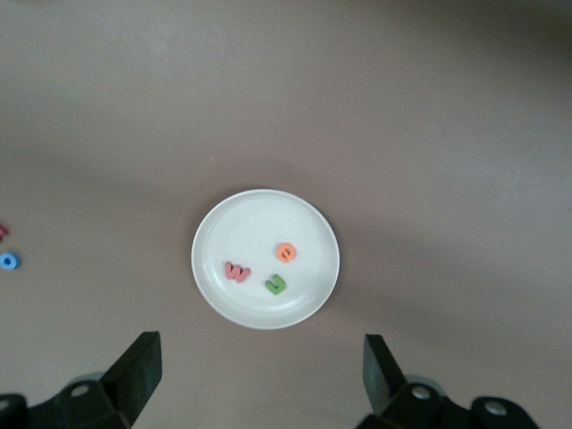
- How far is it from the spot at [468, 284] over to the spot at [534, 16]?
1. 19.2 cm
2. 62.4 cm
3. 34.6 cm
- 3
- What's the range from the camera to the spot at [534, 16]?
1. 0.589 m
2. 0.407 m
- 2
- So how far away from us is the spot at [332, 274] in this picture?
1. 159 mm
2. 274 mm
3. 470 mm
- 3
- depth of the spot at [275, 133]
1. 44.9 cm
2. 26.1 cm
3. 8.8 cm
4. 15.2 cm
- 1
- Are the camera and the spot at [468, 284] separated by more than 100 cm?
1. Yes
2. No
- 2
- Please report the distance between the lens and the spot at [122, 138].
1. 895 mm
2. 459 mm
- 2
